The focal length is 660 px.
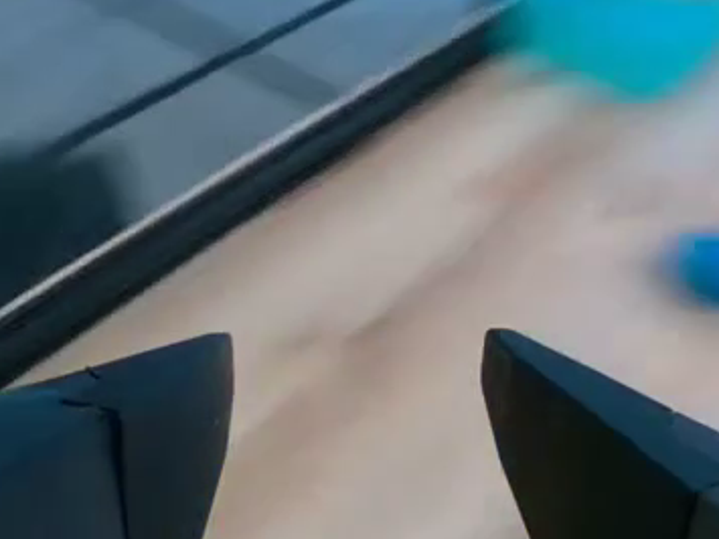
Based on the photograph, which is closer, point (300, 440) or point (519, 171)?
point (300, 440)

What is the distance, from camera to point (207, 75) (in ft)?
7.020

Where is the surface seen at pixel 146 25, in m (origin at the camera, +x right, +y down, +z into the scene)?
(-0.822, -0.944, 2.434)

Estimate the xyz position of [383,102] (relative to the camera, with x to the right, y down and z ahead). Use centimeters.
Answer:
(1.5, -10.8, 42.2)

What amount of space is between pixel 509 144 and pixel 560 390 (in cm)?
35.0

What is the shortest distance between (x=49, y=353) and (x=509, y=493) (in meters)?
0.211

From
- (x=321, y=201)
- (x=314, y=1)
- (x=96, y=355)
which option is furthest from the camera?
(x=314, y=1)

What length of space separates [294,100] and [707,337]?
1828mm

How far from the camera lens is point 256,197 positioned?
36.5cm

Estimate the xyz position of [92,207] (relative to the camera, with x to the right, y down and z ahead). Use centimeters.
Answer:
(-32.9, -7.6, 77.7)

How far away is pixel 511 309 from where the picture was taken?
12.69 inches

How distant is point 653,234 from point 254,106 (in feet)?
5.834

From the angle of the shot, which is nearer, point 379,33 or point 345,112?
point 345,112

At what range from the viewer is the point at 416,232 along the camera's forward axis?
0.359 m

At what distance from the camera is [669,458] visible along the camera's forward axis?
0.220 feet

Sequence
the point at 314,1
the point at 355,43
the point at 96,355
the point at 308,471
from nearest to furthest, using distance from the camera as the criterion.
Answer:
the point at 308,471
the point at 96,355
the point at 355,43
the point at 314,1

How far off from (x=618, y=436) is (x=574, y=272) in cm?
27.9

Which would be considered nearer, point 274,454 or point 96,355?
point 274,454

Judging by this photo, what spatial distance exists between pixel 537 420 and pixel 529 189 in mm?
311

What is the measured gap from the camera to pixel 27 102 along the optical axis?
203.2cm

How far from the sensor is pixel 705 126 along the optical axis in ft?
1.404

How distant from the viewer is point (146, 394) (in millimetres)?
75

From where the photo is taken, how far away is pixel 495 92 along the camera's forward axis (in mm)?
456
